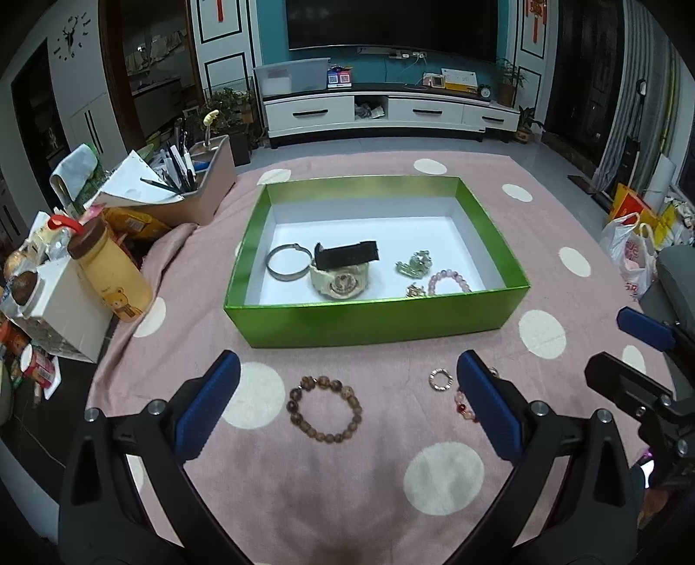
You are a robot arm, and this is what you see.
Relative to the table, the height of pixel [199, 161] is 7cm.
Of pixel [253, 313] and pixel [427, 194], pixel [427, 194] is lower.
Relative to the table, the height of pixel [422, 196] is 4cm.
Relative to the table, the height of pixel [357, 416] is 0cm.
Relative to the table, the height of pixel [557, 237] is 0cm.
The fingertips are 12cm off the table.
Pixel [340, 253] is 6cm above the table.
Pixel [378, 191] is 5cm above the table.
